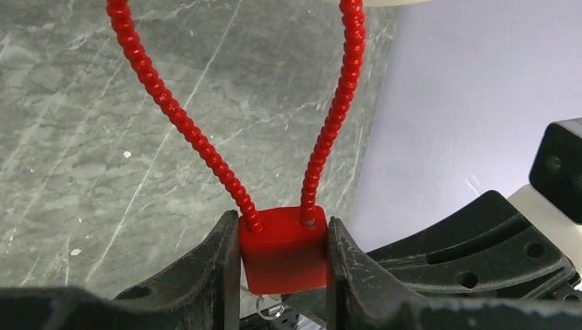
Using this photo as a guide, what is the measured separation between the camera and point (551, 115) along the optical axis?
0.604 metres

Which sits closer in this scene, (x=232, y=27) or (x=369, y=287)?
(x=369, y=287)

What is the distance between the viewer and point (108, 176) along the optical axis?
34.1 cm

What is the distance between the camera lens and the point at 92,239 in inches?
13.44

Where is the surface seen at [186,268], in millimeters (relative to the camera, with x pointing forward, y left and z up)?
(90, 25, -25)

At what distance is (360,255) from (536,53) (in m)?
0.688

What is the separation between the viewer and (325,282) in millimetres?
149

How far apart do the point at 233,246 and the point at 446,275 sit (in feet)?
0.344

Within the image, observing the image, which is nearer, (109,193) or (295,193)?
(109,193)

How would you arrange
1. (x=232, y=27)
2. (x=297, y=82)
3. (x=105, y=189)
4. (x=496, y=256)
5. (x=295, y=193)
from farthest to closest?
(x=295, y=193), (x=297, y=82), (x=232, y=27), (x=105, y=189), (x=496, y=256)

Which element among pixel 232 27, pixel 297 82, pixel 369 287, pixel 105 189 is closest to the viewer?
pixel 369 287

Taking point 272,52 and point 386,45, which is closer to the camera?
point 272,52

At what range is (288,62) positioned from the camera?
49.7cm

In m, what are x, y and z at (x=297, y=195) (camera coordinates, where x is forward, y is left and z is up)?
(0.580, -0.010, -0.047)

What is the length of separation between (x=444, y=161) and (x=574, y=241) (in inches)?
21.66

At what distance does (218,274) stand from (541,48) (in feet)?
2.357

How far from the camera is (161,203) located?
15.37 inches

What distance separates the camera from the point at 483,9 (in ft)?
2.218

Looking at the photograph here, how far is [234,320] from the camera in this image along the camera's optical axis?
11.4cm

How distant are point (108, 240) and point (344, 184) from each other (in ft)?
1.426

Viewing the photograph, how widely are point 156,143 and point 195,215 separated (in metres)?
0.099

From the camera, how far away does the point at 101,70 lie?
1.041 feet

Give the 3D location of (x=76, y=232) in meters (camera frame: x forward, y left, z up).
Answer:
(0.329, 0.184, -0.058)
